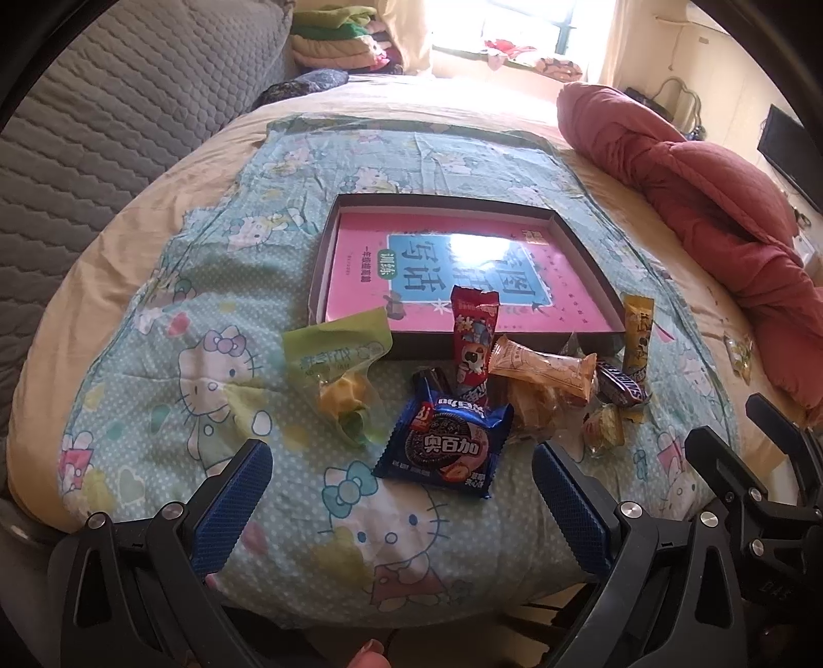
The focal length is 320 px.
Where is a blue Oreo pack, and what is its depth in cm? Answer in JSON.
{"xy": [444, 447], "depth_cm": 19.0}
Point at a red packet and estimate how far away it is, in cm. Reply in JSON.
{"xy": [471, 334], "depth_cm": 21.3}
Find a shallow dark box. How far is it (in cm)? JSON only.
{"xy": [566, 257], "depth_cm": 36.4}
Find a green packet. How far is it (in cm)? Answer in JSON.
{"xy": [335, 354], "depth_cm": 21.9}
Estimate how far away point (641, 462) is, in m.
0.210
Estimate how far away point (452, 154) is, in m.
0.534
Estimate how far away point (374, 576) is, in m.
0.161
